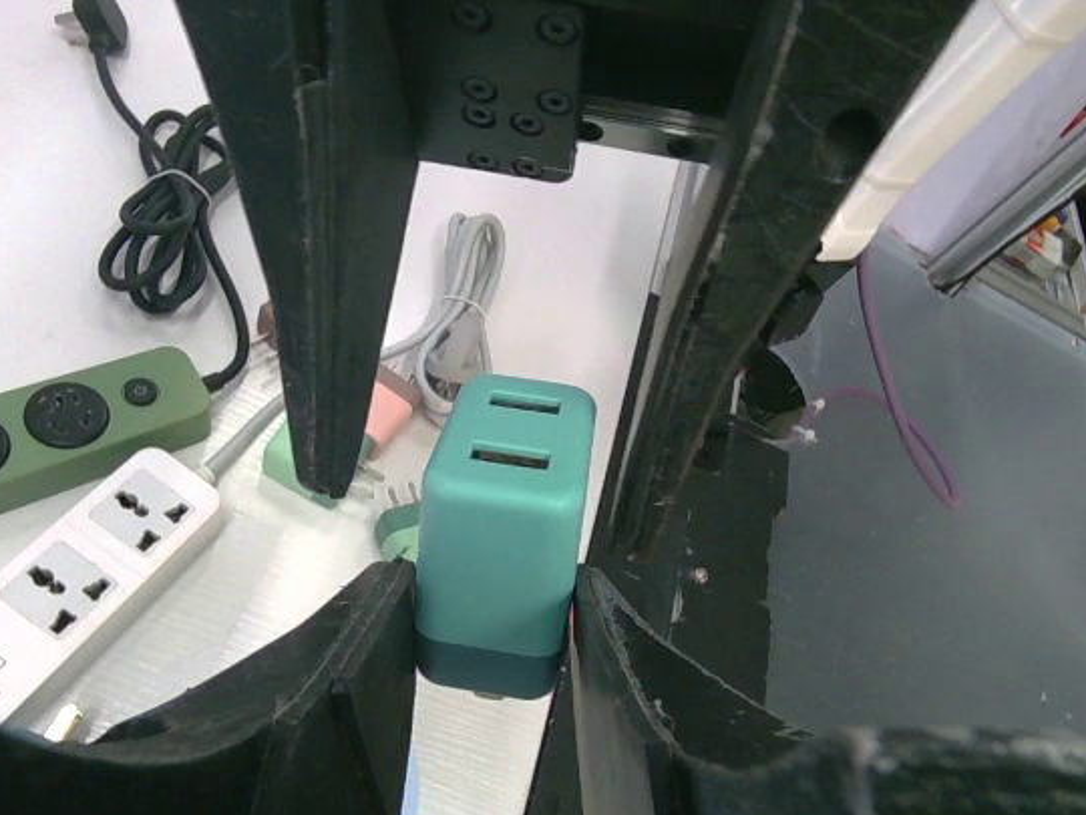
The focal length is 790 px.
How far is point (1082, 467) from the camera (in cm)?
72.0
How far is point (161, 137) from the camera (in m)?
0.503
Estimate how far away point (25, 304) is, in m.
0.422
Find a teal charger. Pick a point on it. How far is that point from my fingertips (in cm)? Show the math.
Where the fingertips would meet: at (493, 576), depth ≈ 15.0 cm
Teal charger: at (505, 477), depth ≈ 12.1 cm
Ahead = object depth − fingertip depth = 12.1 − 15.0 = -2.9 cm
Right of the fingertips ≈ 0.3 cm
Down from the fingertips ≈ -1.8 cm
Straight-line distance = √(ahead² + right² + down²) = √((-2.9)² + 0.3² + (-1.8)²) = 3.4 cm
